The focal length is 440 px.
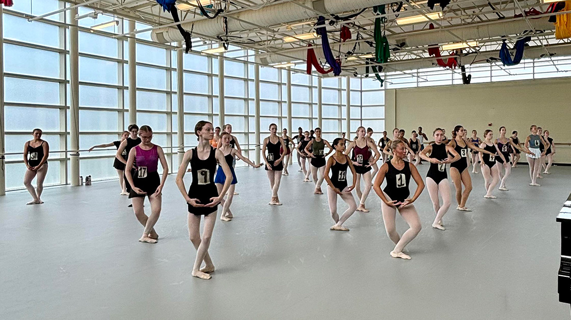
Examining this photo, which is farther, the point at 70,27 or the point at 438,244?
the point at 70,27

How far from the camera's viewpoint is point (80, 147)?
1565 centimetres

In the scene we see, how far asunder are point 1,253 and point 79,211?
349 centimetres

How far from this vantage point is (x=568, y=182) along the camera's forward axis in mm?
14383

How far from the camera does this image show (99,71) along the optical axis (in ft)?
52.9

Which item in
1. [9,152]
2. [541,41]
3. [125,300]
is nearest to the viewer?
[125,300]

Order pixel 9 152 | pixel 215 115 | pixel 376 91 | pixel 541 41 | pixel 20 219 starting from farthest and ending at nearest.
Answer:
pixel 376 91, pixel 215 115, pixel 541 41, pixel 9 152, pixel 20 219

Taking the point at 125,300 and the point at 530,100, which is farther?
the point at 530,100

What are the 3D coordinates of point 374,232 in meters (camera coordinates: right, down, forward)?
(1.40, 1.15, 6.91)

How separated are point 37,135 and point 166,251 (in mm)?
6044

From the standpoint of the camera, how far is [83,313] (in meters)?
3.74

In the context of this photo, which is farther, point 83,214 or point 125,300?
point 83,214

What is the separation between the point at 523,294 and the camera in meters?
4.11

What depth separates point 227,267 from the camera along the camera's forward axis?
509cm

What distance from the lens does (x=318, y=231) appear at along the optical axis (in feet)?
23.0

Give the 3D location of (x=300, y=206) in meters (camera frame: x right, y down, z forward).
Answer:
(0.33, 1.02, 9.60)

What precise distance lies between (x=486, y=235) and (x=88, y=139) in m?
13.9

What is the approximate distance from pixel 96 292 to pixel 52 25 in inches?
524

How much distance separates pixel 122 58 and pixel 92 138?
129 inches

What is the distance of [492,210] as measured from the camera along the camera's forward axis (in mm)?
8906

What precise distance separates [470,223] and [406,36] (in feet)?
36.9

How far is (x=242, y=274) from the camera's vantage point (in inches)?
188

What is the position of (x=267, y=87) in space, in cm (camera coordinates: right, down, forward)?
(-99, -405, 2427)
